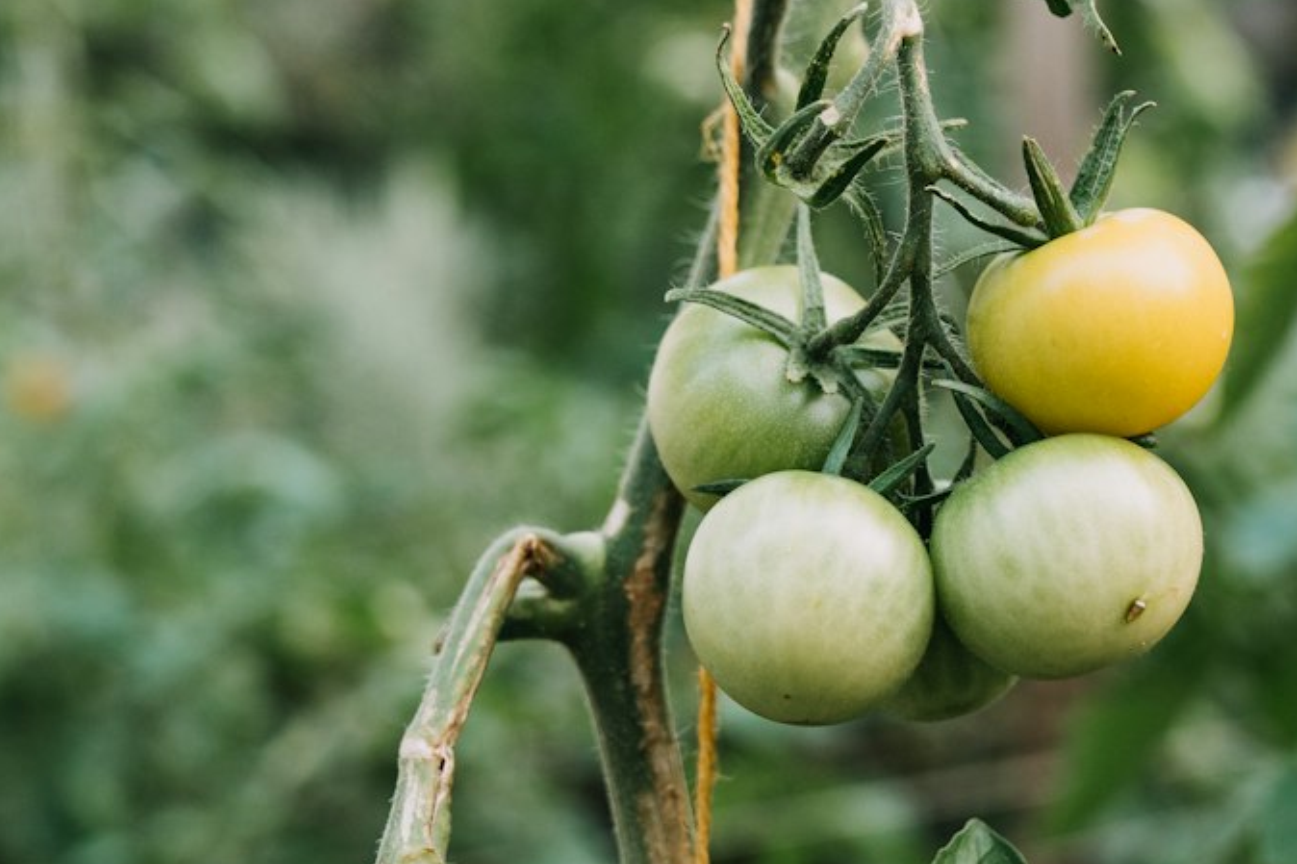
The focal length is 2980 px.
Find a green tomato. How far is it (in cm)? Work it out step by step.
Pixel: (1067, 555)
Opposite edges: (940, 599), (1195, 512)
Apparent size = sqrt((1195 - 940)^2 + (599 - 512)^2) = 269 px
True size: about 4.6 cm
Depth = focal length * true size / apparent size = 2980 * 4.6 / 269 = 51.0 cm
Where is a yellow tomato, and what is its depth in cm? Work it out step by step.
Pixel: (1103, 324)
Opposite edges: (974, 358), (1230, 293)
Apparent size = sqrt((1230 - 974)^2 + (358 - 293)^2) = 264 px
True size: about 4.5 cm
Depth = focal length * true size / apparent size = 2980 * 4.5 / 264 = 50.8 cm
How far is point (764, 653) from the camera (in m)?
0.492
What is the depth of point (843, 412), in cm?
52.6
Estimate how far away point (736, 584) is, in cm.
49.6
